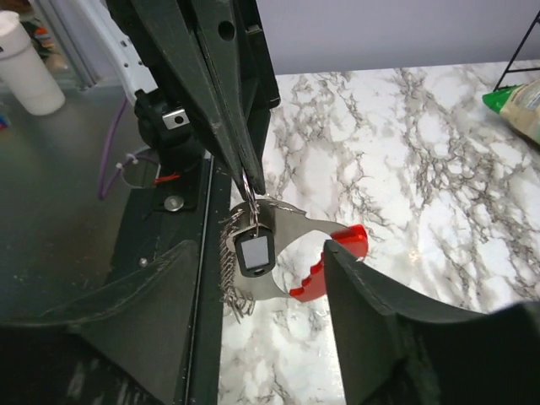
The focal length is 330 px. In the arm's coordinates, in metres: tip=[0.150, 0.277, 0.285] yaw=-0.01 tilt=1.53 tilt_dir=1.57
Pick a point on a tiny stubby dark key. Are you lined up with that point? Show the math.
Tiny stubby dark key: at (256, 251)
Spot straight below the gripper: (273, 373)
Error right in the image ≈ -0.003 m
Error up in the image ≈ 0.015 m
Image right, in the arm's axes = (cos(yaw), sin(yaw)) = (cos(-0.01), sin(-0.01)) = (1.000, -0.010)
Image up, in the arm's axes = (-sin(yaw), cos(yaw)) = (0.010, 1.000)
Move = error right × image right + error up × image up = -0.003 × (1.000, -0.010) + 0.015 × (0.010, 1.000) = (-0.003, 0.015) m
Target = tip + move = (0.150, 0.277) + (-0.003, 0.015) = (0.147, 0.292) m
Distance to move = √((-0.003)² + 0.015²) = 0.015 m
Lined up (within 0.02 m)? 0.015 < 0.02, so yes
